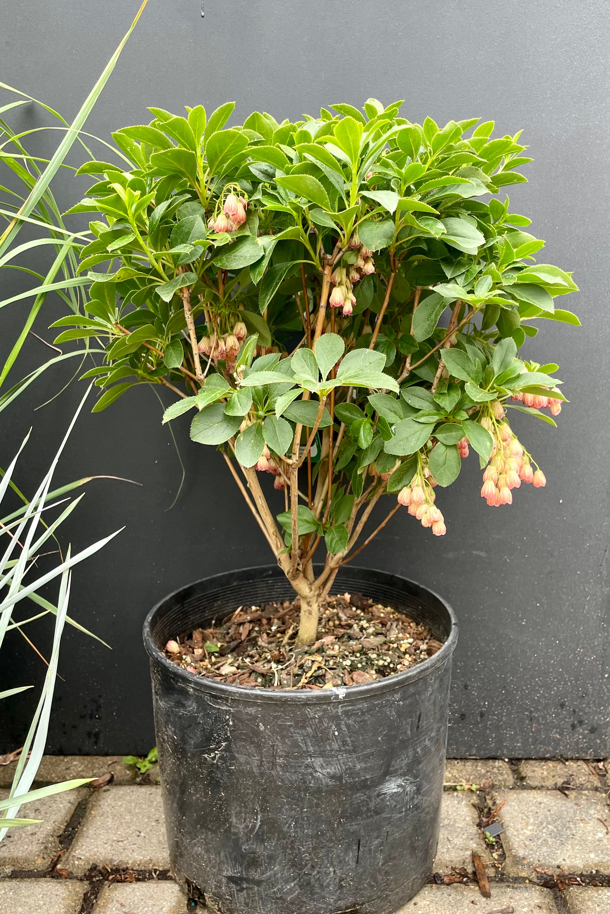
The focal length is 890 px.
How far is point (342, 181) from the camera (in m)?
0.744
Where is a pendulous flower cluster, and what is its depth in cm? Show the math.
Location: (506, 461)
Edge pixels: (496, 400), (511, 503)
Size in pixels = √((511 − 496)² + (503 − 400)²) = 104 px
Physical size ≈ 9.6 cm
Depth = focal length × physical size ÷ size in pixels = 890 × 9.6 ÷ 104 = 82.2 cm
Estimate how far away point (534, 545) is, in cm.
119.2
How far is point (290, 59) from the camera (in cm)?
108.9
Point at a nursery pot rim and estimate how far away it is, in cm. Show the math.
Location: (301, 694)
Edge pixels: (147, 653), (446, 658)
Size in pixels = √((446 − 147)² + (658 − 653)²) = 299 px
Physical size ≈ 28.5 cm
Depth = focal length × physical size ÷ size in pixels = 890 × 28.5 ÷ 299 = 84.8 cm
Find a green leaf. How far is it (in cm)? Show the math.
Location: (548, 278)
Edge pixels: (521, 270), (577, 286)
Size in pixels = √((577 − 521)² + (286 − 270)²) = 58 px
Physical size ≈ 5.1 cm
Depth = focal length × physical size ÷ size in pixels = 890 × 5.1 ÷ 58 = 78.3 cm
